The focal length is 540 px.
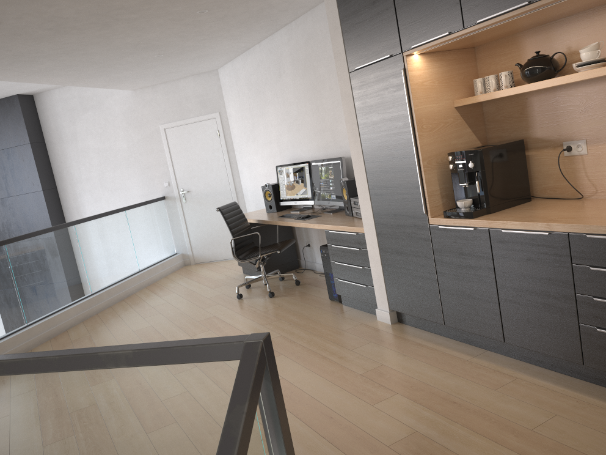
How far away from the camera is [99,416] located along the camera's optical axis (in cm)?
158

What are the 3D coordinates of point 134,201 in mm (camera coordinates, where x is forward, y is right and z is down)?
(8338, -2597, -399)

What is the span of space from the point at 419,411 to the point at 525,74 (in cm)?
193

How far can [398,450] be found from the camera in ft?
8.24

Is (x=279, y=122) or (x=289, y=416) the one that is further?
(x=279, y=122)

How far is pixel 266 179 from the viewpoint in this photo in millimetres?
7007

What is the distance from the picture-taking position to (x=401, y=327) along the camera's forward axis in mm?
4038

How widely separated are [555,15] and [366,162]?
1538 mm

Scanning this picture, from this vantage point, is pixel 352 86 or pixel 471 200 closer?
pixel 471 200

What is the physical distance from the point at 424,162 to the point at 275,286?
296 cm

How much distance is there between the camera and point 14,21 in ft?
12.8

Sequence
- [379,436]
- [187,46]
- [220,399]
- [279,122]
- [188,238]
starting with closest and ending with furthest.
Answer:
[220,399]
[379,436]
[187,46]
[279,122]
[188,238]

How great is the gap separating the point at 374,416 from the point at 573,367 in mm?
1077

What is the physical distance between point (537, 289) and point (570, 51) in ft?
4.41

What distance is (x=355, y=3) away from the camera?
3626mm

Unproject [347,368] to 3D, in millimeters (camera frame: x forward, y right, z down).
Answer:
(3507, 287, 912)

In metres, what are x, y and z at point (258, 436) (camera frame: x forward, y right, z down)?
(1.31, -0.11, 0.50)

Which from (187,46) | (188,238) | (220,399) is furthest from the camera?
(188,238)

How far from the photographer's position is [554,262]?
2.73 meters

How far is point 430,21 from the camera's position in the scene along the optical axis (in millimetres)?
3079

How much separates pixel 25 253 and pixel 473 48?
15.3ft

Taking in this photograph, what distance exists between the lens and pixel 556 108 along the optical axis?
3.18m

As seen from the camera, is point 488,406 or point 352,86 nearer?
point 488,406
